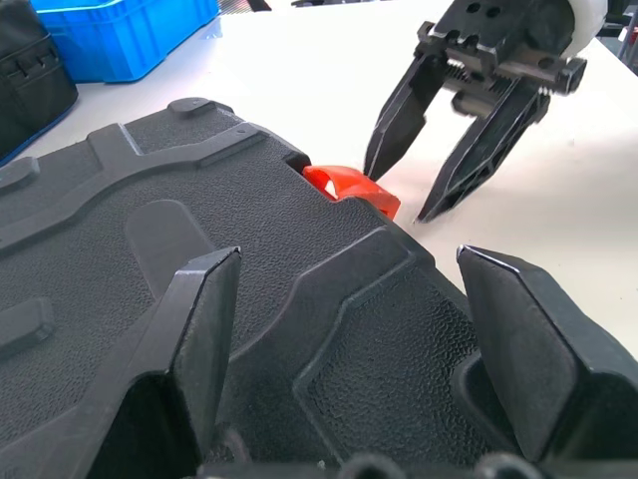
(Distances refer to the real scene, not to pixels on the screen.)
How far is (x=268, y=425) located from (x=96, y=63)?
0.508 meters

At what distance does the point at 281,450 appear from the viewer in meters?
0.092

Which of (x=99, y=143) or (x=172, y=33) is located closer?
(x=99, y=143)

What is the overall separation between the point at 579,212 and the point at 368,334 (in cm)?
16.0

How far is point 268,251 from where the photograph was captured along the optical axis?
139 millimetres

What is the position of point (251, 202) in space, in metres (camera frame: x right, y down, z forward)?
(-0.028, -0.016, 0.165)

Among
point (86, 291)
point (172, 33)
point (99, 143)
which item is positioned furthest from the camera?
point (172, 33)

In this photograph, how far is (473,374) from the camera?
9.9 cm

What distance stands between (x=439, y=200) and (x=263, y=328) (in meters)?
0.100

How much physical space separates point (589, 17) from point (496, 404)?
0.173 meters

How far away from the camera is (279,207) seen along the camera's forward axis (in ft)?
0.523

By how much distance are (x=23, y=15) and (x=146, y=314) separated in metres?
0.470

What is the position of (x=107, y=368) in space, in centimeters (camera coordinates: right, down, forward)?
(-3.3, 2.0, 6.0)

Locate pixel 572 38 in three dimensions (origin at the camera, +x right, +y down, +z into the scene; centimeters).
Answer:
(11.4, -9.1, 17.5)

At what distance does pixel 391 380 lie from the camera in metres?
0.102

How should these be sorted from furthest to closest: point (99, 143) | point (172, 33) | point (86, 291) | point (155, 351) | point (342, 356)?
point (172, 33)
point (99, 143)
point (86, 291)
point (342, 356)
point (155, 351)

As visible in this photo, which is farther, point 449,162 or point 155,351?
point 449,162

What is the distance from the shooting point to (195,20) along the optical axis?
57.0 cm

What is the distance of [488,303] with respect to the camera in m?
0.088

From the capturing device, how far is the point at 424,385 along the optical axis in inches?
3.96

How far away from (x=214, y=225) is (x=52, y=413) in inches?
3.11

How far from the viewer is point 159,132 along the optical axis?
0.216 m

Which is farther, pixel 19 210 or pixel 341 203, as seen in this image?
pixel 19 210
